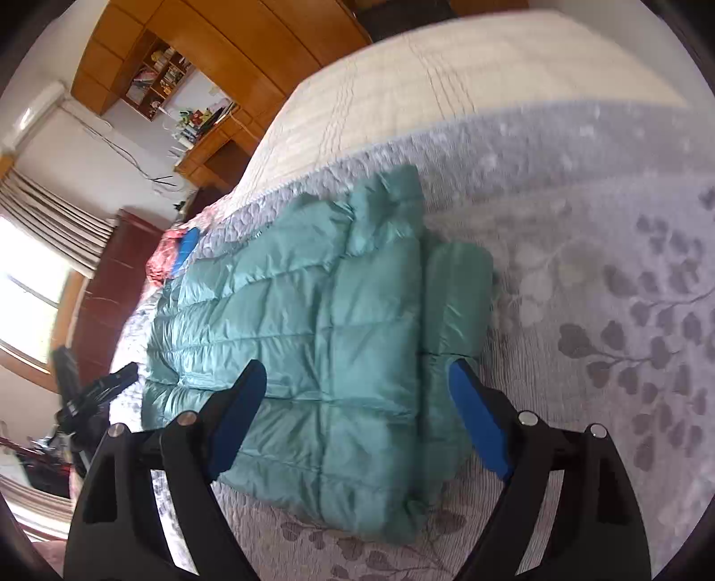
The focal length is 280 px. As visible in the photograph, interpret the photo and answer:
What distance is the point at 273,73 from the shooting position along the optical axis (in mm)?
1363

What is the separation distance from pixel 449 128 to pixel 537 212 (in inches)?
6.36

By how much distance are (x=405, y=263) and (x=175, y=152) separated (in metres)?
3.118

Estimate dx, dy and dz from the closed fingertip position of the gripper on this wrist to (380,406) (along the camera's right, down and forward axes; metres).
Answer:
(0.013, 0.029, 0.022)

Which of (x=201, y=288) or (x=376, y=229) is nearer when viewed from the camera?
(x=376, y=229)

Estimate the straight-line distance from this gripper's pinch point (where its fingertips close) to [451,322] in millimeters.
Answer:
67

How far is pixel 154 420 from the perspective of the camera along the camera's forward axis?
0.950ft

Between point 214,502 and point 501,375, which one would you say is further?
point 501,375

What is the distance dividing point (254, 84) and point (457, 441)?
2.207 metres

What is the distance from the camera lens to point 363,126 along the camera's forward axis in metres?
0.361

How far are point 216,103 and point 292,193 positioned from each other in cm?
278.7

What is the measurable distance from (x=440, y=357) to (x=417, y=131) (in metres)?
0.281

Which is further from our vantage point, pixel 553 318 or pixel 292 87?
pixel 292 87

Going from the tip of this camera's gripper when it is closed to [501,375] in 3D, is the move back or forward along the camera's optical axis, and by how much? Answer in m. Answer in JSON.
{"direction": "forward", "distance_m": 0.030}

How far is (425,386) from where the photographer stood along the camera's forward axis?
0.498ft

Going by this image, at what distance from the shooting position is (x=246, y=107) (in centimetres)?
163.1

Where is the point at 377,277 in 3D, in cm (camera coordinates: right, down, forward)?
(1.4, -1.1, 17.9)

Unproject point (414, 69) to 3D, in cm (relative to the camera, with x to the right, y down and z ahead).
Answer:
(11.0, -42.4, 37.5)

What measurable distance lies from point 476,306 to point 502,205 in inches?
4.11

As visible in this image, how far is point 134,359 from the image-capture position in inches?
16.67

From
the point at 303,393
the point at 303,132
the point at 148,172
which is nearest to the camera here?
the point at 303,393

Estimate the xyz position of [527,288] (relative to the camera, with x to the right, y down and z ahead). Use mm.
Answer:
(123, -4, 169)

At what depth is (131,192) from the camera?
1786 mm

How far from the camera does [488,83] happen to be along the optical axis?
0.264 metres

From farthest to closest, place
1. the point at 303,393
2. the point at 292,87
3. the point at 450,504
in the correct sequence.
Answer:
the point at 292,87
the point at 303,393
the point at 450,504

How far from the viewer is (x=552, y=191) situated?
17.4cm

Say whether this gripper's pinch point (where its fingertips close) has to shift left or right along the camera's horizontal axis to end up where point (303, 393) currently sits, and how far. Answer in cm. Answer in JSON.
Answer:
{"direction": "left", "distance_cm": 4.0}
